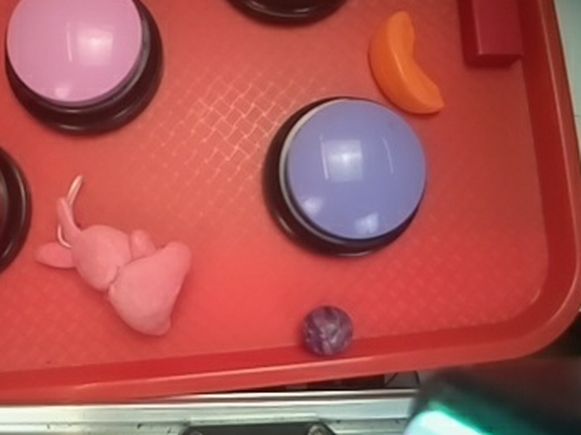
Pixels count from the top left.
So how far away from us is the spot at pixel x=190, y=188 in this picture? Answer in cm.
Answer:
30.5
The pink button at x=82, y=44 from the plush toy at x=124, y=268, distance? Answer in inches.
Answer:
4.6
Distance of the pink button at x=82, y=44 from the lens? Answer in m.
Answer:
0.276
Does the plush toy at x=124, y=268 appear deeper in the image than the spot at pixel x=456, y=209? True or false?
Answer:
false
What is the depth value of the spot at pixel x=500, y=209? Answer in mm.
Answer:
336
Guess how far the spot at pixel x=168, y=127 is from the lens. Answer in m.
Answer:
0.307
